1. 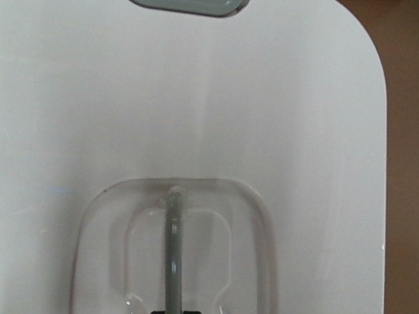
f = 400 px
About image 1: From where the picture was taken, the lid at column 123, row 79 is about 19.8 cm away.
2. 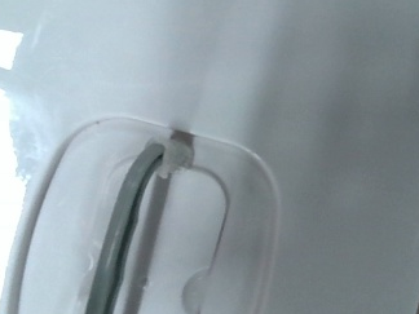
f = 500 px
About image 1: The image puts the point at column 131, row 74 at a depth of 19.9 cm.
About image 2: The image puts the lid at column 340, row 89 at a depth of 23.2 cm.
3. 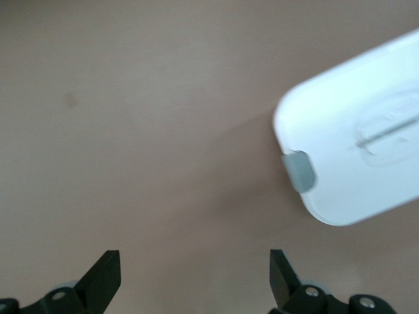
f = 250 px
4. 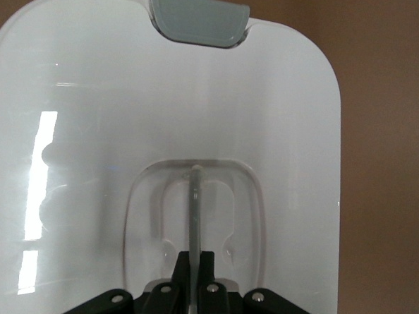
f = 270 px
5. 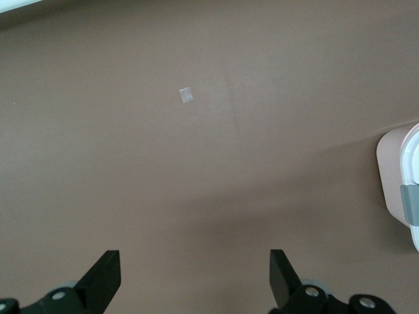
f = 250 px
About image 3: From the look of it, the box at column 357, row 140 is 36.3 cm from the camera.
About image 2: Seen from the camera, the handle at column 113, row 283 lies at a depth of 20.9 cm.
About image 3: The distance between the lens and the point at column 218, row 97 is 46.3 cm.
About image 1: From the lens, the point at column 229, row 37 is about 21.0 cm away.
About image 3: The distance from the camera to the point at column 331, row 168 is 37.1 cm.
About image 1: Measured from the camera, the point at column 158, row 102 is 20.2 cm away.
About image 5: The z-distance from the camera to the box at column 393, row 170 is 42.5 cm.
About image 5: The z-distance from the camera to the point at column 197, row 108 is 50.9 cm.
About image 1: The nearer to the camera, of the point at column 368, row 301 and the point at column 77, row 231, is the point at column 77, row 231.
